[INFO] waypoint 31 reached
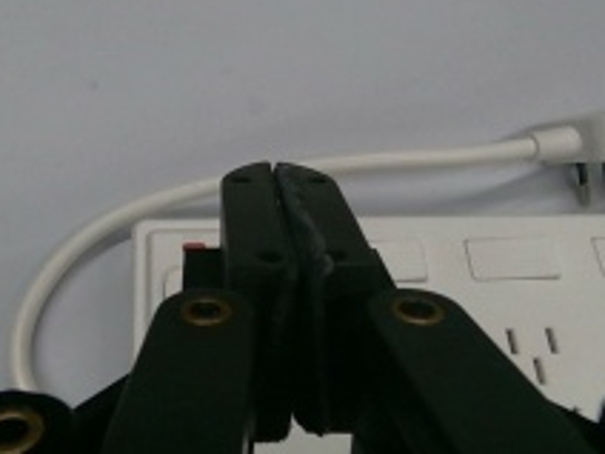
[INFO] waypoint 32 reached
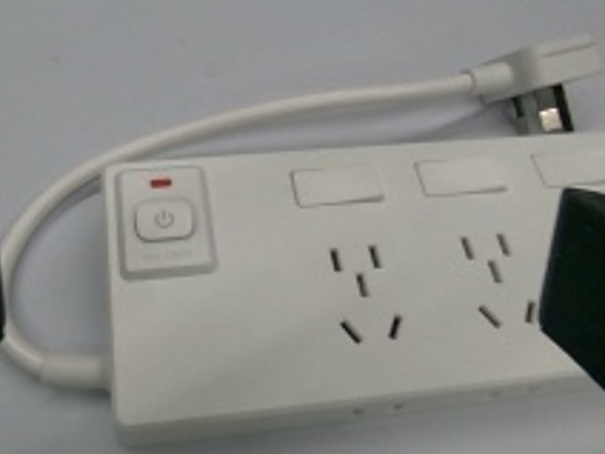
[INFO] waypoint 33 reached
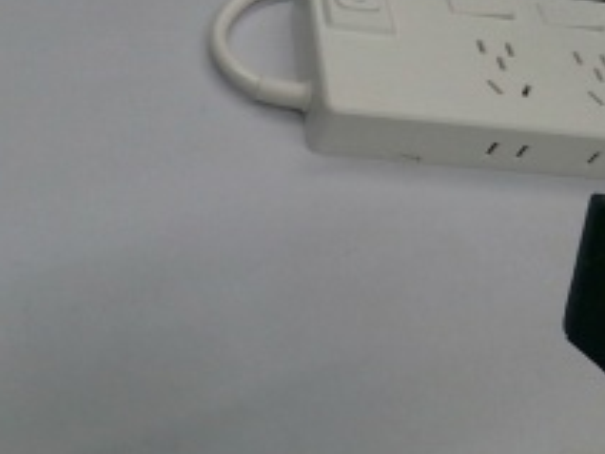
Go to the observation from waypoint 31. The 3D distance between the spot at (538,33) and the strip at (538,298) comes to 0.139 meters.
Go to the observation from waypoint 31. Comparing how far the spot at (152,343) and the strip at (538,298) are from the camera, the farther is the strip at (538,298).
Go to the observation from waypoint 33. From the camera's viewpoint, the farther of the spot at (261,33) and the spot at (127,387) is the spot at (261,33).
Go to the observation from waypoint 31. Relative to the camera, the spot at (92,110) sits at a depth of 0.230 meters.
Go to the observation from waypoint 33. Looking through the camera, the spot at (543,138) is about 0.248 meters away.
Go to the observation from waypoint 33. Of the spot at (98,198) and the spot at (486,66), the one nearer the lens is the spot at (98,198).
